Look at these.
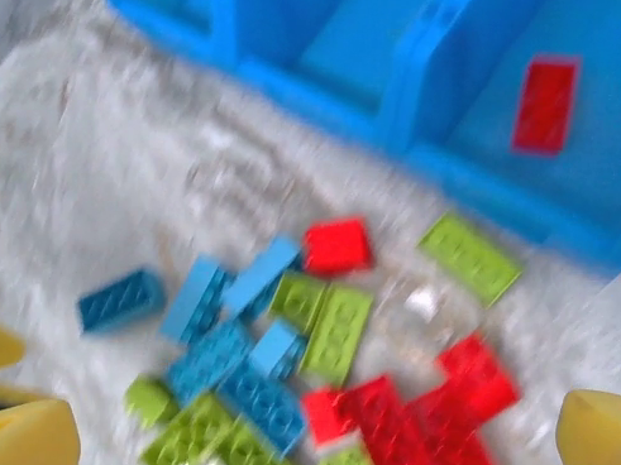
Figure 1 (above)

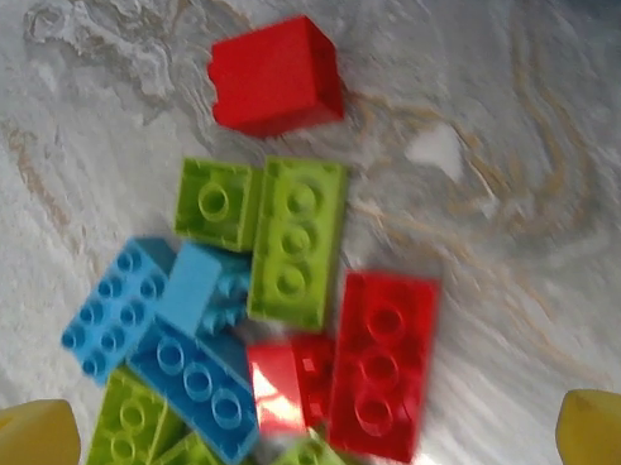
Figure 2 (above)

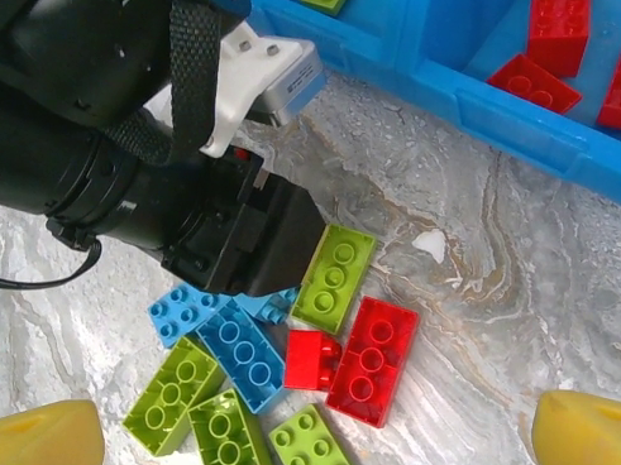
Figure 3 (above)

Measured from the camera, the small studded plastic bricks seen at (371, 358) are 27 centimeters away.
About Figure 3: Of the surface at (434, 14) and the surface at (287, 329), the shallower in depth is the surface at (434, 14).
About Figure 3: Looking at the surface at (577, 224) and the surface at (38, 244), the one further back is the surface at (38, 244).
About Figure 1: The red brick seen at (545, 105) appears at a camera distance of 33 centimeters.
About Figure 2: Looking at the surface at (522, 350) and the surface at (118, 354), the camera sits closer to the surface at (522, 350).
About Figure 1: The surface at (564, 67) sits 34 centimeters from the camera.
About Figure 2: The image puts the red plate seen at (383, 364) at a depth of 17 centimeters.
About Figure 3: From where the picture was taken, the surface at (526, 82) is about 29 centimeters away.
